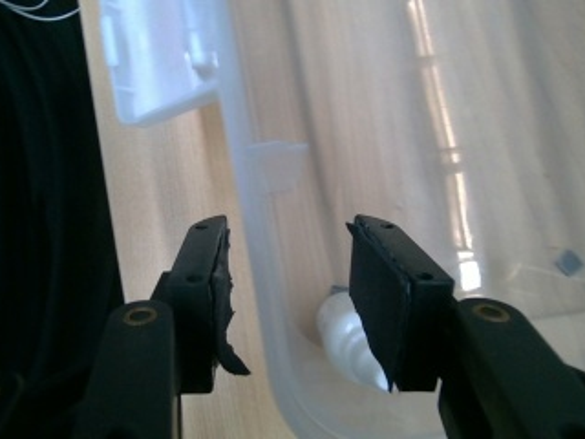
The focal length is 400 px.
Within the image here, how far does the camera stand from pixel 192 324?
73 millimetres

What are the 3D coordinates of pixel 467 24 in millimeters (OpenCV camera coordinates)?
(93, -105, 221)

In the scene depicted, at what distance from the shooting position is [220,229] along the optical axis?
0.316 feet

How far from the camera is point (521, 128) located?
220 millimetres

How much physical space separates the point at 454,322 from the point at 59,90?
0.264m

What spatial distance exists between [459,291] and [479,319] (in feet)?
0.526

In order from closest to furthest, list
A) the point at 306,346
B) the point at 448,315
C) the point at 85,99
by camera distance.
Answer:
the point at 448,315 < the point at 306,346 < the point at 85,99

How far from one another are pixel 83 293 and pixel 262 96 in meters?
0.159

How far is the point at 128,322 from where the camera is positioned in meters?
0.064

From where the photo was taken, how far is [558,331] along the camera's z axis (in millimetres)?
218

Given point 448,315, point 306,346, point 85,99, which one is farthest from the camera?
point 85,99

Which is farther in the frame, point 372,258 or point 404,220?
point 404,220

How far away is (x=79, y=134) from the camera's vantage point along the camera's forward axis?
0.771 feet

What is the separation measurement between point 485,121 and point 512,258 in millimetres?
74

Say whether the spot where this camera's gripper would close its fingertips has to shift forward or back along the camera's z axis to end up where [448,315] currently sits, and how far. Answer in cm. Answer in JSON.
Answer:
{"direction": "back", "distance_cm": 4.0}

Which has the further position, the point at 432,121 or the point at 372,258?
the point at 432,121

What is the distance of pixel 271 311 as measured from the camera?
0.212 m

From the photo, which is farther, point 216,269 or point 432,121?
point 432,121

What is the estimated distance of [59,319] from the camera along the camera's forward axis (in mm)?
223

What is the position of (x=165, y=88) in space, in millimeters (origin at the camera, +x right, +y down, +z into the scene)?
(-46, -48, 141)

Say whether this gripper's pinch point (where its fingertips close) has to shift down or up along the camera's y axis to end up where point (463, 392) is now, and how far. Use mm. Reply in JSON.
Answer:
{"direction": "down", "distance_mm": 21}

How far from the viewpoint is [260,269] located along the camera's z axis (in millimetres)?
213

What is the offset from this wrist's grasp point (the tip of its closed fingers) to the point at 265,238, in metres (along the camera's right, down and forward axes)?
(-0.013, 0.004, 0.100)

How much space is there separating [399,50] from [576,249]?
0.140 meters

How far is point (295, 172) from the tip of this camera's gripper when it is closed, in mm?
108

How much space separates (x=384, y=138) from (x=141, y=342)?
7.28 inches

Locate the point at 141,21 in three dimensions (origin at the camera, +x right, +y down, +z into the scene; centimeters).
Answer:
(-5.9, -7.7, 14.9)
